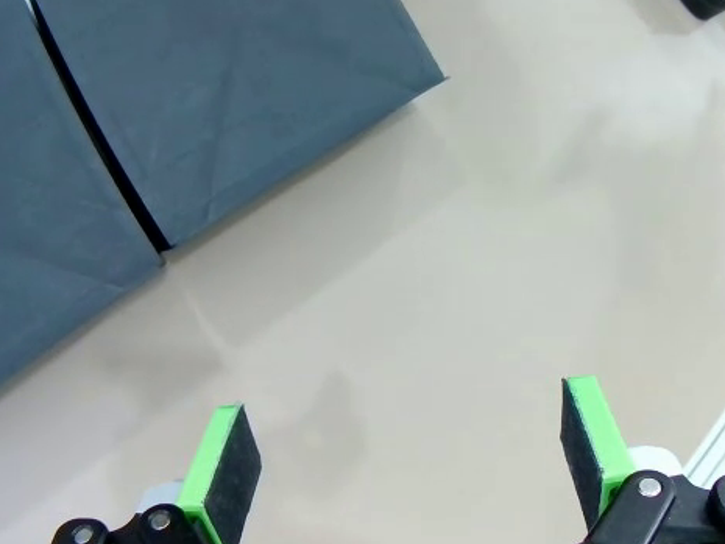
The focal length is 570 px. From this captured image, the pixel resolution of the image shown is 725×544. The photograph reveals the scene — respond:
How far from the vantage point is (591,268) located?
1.450 feet

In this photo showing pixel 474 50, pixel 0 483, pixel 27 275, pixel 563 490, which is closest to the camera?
pixel 27 275

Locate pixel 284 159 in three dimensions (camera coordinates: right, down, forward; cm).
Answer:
(-4.7, -6.7, 33.4)

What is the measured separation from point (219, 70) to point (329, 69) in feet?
0.231

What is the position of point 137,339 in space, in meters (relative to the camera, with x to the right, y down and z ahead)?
(-0.148, 0.045, 0.353)

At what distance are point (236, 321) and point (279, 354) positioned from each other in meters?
0.036

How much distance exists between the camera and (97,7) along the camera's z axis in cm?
28.5

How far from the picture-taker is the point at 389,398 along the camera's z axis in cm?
38.5

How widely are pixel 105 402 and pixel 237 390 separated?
90 millimetres

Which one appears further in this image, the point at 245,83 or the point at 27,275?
the point at 245,83

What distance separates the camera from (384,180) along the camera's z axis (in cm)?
41.3

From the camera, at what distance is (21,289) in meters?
0.274

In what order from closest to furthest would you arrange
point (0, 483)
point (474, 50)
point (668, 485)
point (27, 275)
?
point (668, 485), point (27, 275), point (0, 483), point (474, 50)

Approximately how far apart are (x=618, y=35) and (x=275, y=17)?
372mm

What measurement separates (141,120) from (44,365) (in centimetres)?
17.4

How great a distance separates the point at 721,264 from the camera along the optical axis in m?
0.481

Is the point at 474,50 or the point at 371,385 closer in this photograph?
the point at 371,385

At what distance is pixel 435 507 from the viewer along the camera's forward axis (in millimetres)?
378

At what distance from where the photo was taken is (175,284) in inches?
14.38

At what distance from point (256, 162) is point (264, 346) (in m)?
0.123

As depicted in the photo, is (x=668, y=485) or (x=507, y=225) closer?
(x=668, y=485)

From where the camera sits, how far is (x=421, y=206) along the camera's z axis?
1.367 ft

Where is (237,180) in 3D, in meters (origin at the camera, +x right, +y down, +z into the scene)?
(-0.073, -0.053, 0.324)
